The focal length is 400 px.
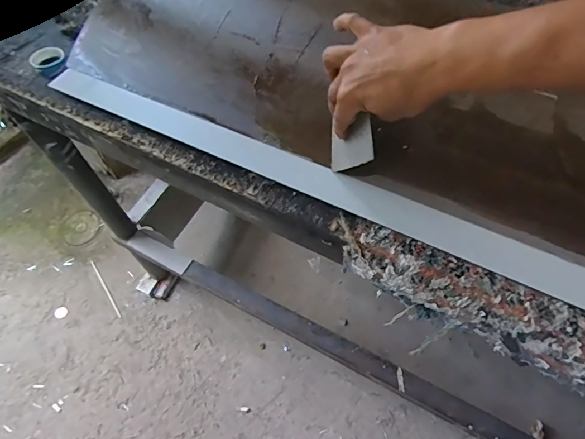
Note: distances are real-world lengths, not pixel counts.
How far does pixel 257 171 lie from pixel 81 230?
4.639ft

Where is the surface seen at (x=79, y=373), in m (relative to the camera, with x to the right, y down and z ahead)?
(-0.707, 0.513, 1.315)

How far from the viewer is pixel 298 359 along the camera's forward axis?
4.216 ft

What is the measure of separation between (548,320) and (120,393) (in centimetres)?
129.3

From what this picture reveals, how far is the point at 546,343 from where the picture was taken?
382 mm

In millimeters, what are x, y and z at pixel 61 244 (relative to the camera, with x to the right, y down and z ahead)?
(-943, 101, 1615)

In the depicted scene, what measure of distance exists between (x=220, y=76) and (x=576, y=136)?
1.410 feet

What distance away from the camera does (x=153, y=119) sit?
53.2 centimetres

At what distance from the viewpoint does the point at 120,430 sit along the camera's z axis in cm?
120.5

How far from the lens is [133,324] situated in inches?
55.03

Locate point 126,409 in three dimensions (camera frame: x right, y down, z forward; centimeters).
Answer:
(-51.9, 59.6, 124.2)

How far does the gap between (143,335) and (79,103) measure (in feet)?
3.309

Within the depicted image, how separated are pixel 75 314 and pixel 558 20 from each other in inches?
63.88

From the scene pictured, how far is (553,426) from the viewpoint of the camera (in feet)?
3.702

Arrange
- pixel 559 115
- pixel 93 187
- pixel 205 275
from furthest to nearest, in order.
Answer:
pixel 205 275
pixel 93 187
pixel 559 115

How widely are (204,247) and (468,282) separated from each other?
1.209 metres

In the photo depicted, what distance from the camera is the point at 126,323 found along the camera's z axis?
140.3 centimetres

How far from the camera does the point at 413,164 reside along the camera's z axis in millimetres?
455

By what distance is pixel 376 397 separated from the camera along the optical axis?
47.56 inches

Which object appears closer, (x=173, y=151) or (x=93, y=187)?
(x=173, y=151)

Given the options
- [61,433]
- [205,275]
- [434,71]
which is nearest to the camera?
[434,71]

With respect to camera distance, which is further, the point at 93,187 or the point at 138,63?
the point at 93,187

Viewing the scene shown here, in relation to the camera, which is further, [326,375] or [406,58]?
[326,375]
